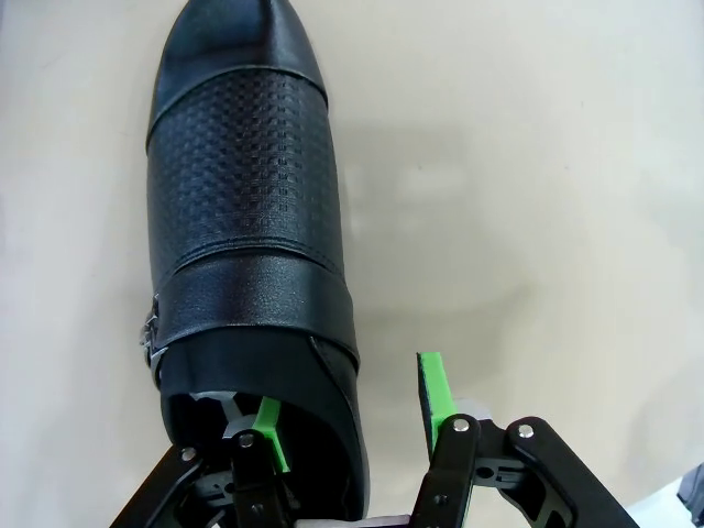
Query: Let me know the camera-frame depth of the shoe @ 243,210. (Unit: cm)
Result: 12.2 centimeters or so.
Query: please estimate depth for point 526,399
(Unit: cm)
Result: It's 22.0 centimeters away.
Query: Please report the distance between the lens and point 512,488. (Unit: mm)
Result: Roughly 95 millimeters.
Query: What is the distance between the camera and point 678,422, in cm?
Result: I'd say 24.0 centimeters.
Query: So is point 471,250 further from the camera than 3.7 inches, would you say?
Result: Yes
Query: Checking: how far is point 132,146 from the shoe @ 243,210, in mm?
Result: Close to 108 millimeters.
